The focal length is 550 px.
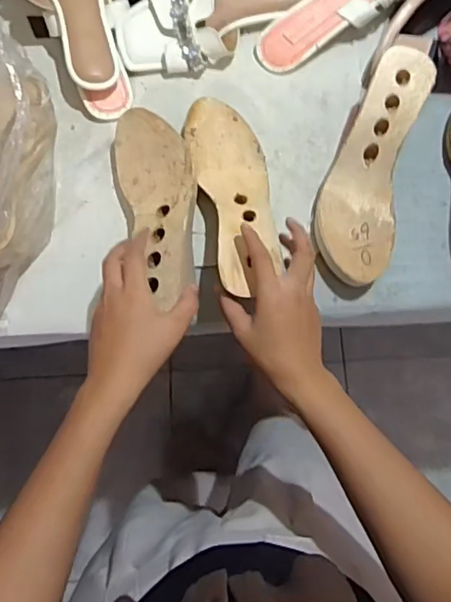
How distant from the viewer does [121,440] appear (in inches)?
47.19

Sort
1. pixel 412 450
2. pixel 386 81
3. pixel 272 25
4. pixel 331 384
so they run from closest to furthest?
pixel 331 384, pixel 386 81, pixel 272 25, pixel 412 450

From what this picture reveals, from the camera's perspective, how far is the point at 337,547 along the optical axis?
0.534 m

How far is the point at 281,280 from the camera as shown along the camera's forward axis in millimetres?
479

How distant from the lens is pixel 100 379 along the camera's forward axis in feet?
1.448

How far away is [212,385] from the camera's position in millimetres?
1312

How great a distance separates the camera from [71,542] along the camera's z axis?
1.352ft

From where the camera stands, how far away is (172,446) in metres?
1.257

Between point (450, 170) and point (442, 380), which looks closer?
point (450, 170)

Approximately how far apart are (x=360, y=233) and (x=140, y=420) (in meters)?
0.797

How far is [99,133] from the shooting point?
60.6cm

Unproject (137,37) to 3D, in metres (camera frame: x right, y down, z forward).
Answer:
(-0.103, -0.308, 0.605)

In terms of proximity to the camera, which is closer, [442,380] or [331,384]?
[331,384]

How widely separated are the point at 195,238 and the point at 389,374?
2.705 ft

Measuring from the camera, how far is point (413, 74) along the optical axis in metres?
0.540

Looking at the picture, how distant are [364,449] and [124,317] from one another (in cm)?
21.3

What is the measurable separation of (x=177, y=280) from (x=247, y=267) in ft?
0.211

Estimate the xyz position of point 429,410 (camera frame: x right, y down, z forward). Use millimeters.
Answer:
(441, 228, 1240)

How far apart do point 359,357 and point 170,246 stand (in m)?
0.875

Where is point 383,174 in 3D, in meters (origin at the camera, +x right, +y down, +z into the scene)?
(0.169, -0.135, 0.571)

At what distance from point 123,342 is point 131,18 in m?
0.391

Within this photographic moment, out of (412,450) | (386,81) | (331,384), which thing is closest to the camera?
(331,384)
